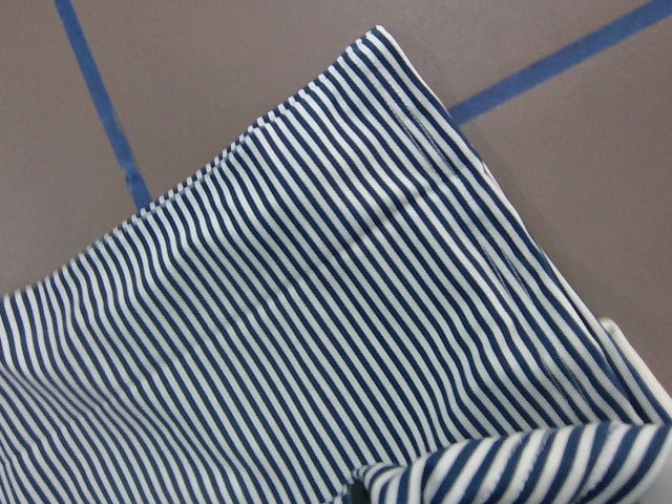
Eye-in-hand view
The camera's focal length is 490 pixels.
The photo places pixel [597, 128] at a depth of 213 mm.
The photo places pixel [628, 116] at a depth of 211 mm.
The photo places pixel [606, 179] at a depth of 211 mm.
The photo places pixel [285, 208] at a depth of 230 mm.
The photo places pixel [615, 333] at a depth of 203 mm.
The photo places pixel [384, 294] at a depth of 226 mm.
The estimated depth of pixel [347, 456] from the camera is 224 mm.
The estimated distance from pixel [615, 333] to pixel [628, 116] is 94 mm.
